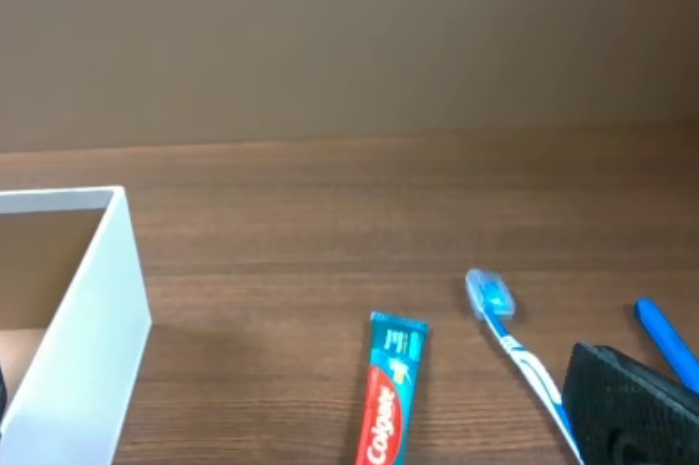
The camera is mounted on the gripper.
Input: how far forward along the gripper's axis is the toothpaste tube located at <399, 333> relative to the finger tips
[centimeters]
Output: Estimated 20.1 centimeters.
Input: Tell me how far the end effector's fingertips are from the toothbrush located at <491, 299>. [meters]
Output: Approximately 0.308 meters.
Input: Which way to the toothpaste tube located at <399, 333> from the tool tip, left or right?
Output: The toothpaste tube located at <399, 333>? right.
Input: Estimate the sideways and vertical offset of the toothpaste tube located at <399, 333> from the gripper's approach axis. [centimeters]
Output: Move 5.8 centimeters right and 17.0 centimeters down.
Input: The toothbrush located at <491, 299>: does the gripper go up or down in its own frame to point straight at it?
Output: It's down.
